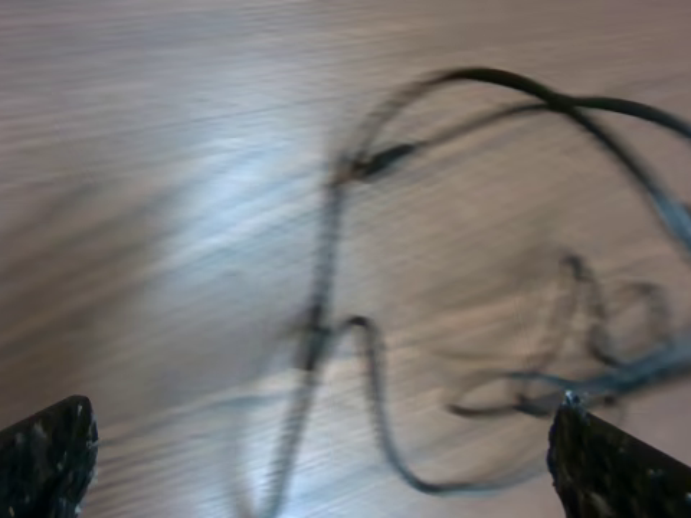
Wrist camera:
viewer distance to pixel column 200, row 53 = 23.2 centimeters
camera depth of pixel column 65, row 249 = 21.5 centimeters
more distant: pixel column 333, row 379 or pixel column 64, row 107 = pixel column 333, row 379
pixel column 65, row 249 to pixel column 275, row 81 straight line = 13.4 centimeters
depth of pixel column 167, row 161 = 22.9 centimeters
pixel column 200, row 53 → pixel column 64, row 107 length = 7.0 centimeters
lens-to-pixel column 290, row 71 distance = 24.9 centimeters
